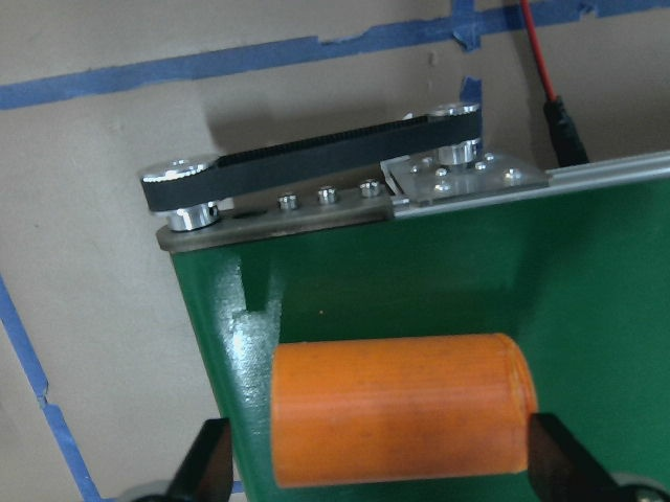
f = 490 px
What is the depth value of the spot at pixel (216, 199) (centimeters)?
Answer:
15.8
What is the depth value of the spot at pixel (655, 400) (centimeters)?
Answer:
19.1
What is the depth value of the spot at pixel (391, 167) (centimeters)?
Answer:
19.9
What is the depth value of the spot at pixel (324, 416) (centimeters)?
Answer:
15.1
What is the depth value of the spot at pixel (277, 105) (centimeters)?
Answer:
21.4
